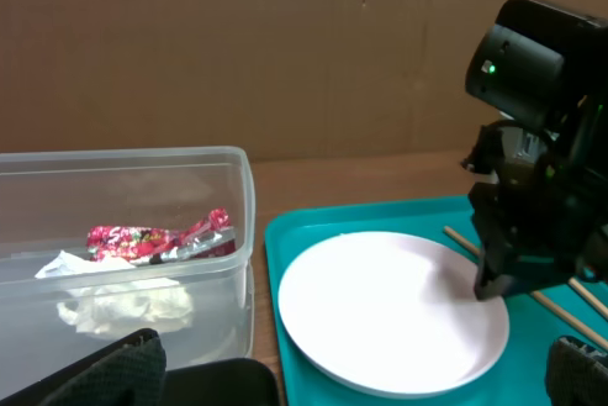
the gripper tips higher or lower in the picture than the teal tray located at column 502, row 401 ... Higher.
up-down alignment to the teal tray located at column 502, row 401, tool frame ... 17 cm down.
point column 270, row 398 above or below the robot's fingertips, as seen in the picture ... Below.
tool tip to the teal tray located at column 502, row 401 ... 23 cm.
